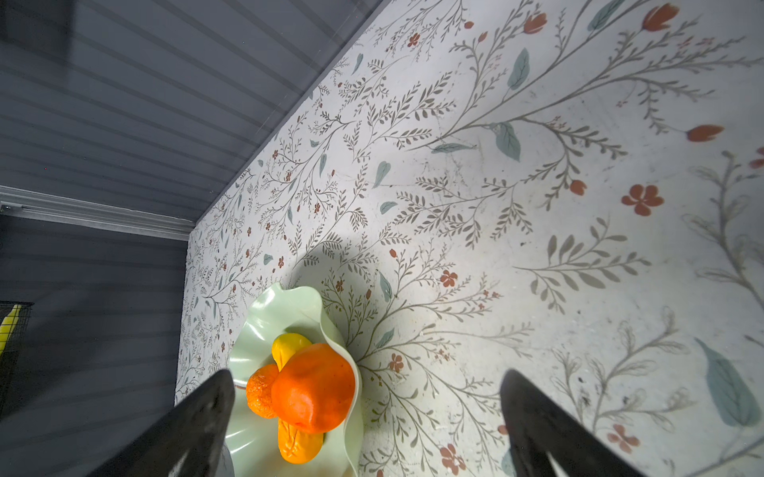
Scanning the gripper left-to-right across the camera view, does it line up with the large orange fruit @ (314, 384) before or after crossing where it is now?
before
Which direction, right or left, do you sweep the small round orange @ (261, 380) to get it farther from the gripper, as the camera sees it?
left
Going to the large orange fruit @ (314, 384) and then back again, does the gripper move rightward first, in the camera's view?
no
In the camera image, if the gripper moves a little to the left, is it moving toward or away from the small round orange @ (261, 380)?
toward
